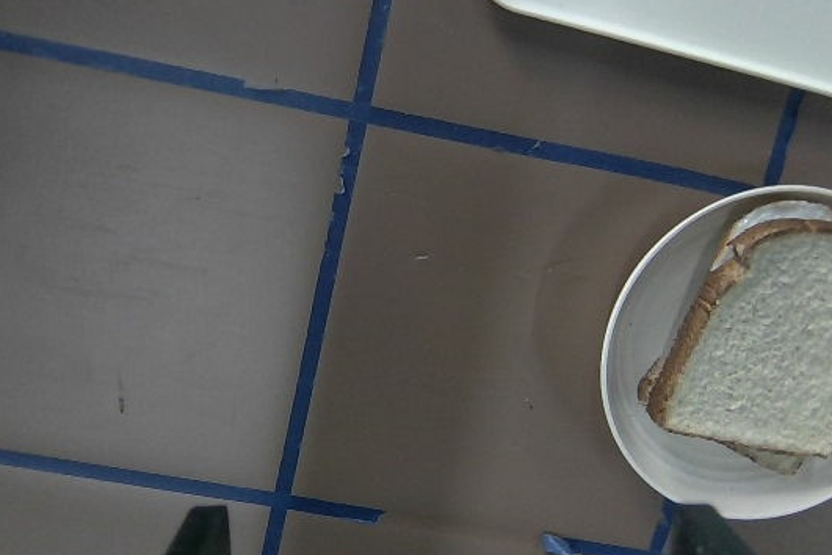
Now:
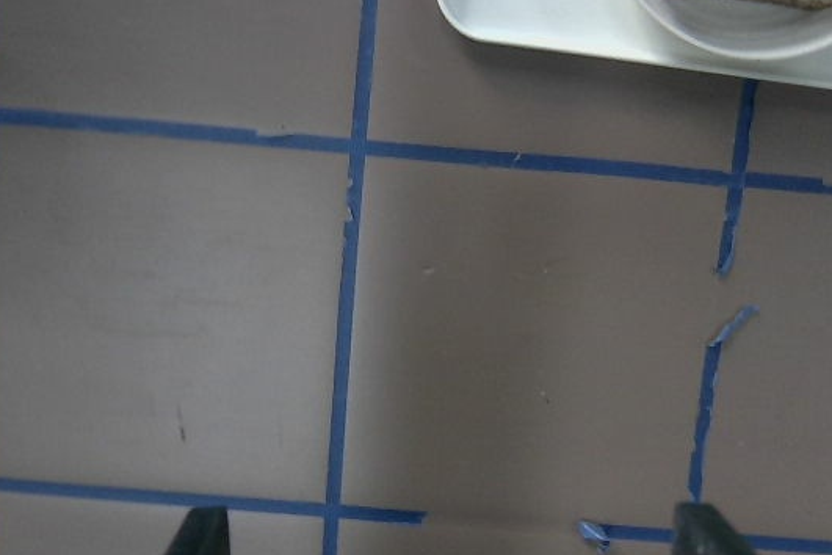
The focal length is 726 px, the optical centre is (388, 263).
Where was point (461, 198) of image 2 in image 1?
[466, 183]
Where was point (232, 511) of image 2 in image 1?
[174, 495]
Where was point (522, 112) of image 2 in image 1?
[546, 96]
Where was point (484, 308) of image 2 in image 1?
[476, 305]
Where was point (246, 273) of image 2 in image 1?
[216, 239]
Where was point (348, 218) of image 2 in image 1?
[339, 191]
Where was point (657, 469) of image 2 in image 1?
[630, 489]
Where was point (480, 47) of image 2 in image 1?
[511, 18]
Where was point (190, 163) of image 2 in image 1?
[163, 107]
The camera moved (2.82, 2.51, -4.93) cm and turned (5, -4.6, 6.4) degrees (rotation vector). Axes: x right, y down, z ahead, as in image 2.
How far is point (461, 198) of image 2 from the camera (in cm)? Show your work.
In image 1: (466, 183)
Lens distortion: small
Corrected for the turn = (466, 183) rotated by (-5, 4.6, -6.4) degrees = (519, 235)
Shift in x = 519 - 461 = 58 px
Pixels from centre = 519 - 388 = 131 px
Depth = (focal length * move right - pixels from centre * move ahead) / shift = (726 * 2.82 - 131 * (-4.93)) / 58 = (2047.32 - (-645.83)) / 58 = 2693.15 / 58 = 46.4 cm
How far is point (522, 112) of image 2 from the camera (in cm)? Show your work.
In image 1: (546, 96)
Lens distortion: small
Corrected for the turn = (546, 96) rotated by (-5, 4.6, -6.4) degrees = (589, 139)
Shift in x = 589 - 522 = 67 px
Pixels from centre = 589 - 388 = 201 px
Depth = (focal length * move right - pixels from centre * move ahead) / shift = (726 * 2.82 - 201 * (-4.93)) / 67 = (2047.32 - (-990.93)) / 67 = 3038.25 / 67 = 45.3 cm
